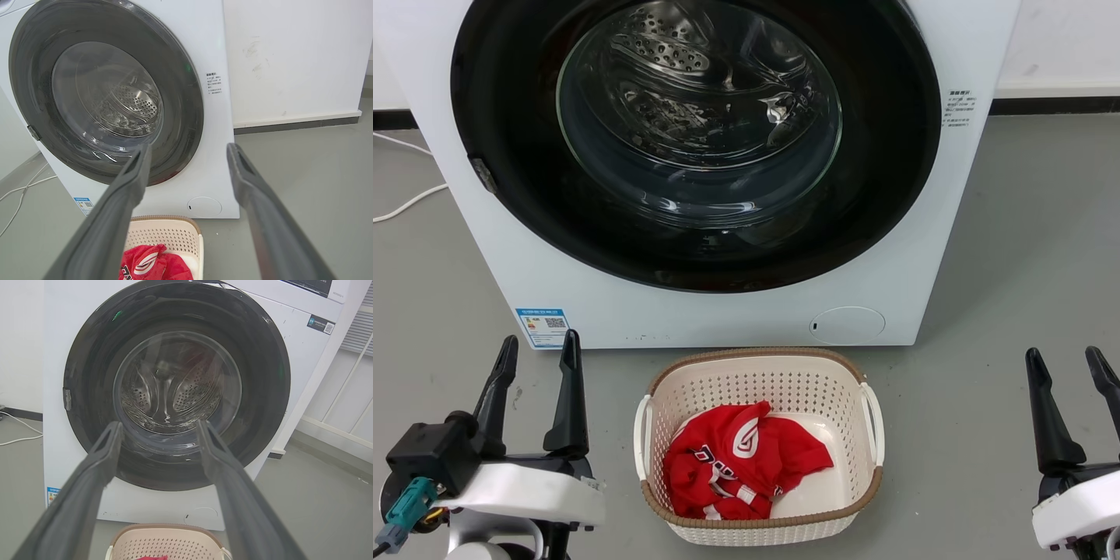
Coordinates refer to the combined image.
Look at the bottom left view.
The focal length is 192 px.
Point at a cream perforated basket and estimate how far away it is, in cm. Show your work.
Pixel: (133, 536)
Opposite edges: (112, 541), (219, 541)
Size in pixels = 219 - 112 = 107 px
Real size ≈ 28.4 cm
Distance = focal length * real size / size in pixels = 192 * 28.4 / 107 = 51.0 cm
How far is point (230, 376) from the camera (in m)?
0.45
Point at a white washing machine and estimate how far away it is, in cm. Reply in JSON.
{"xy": [304, 350], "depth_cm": 42.1}
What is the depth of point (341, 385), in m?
1.52
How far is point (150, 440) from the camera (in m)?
0.53
